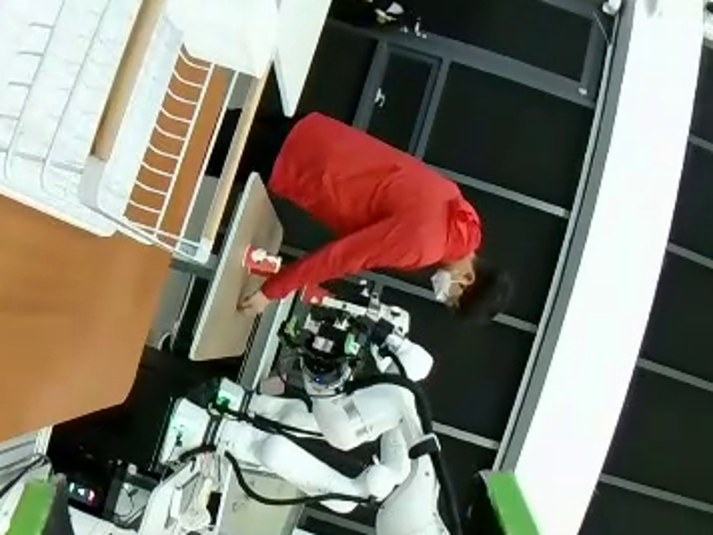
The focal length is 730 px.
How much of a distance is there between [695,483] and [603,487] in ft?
2.399

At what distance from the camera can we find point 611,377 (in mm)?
4760

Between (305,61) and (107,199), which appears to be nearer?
(107,199)

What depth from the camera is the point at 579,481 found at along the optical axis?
475.5 cm

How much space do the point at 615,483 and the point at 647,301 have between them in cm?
128.7

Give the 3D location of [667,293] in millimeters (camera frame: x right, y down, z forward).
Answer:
(2191, 167, 4785)

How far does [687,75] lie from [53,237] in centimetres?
503.2

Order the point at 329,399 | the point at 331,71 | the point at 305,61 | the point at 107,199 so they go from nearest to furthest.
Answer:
the point at 107,199 → the point at 329,399 → the point at 305,61 → the point at 331,71

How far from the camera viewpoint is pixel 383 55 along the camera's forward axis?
5.285m

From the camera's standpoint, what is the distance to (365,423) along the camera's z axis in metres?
1.272

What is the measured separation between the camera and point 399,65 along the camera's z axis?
5.262 m

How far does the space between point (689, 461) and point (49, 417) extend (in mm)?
4974

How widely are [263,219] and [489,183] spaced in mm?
2906

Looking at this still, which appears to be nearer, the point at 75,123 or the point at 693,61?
the point at 75,123

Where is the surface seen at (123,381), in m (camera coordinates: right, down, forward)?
(-0.375, 0.185, 1.122)

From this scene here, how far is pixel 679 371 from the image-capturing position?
4767mm

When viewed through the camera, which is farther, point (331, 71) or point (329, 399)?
point (331, 71)

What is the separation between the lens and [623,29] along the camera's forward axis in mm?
4923

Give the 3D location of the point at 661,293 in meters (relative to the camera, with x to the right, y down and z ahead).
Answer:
(2.145, 0.167, 4.789)

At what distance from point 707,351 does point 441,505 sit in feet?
14.147

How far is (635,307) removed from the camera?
475.2cm

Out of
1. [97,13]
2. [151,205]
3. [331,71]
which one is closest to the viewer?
[97,13]

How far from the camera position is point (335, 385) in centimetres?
124.7
